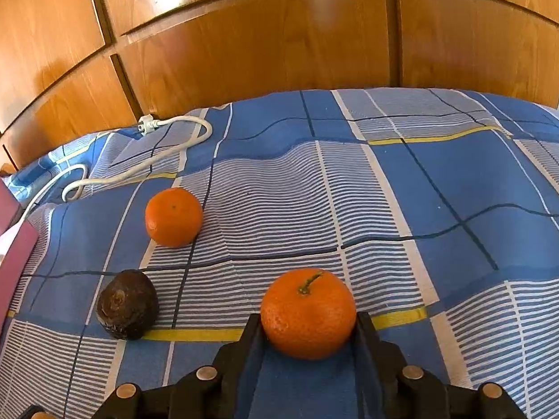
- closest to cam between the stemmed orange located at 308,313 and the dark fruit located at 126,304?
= stemmed orange
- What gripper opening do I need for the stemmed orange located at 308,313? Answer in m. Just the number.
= 0.036
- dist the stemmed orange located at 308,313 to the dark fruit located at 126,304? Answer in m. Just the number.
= 0.098
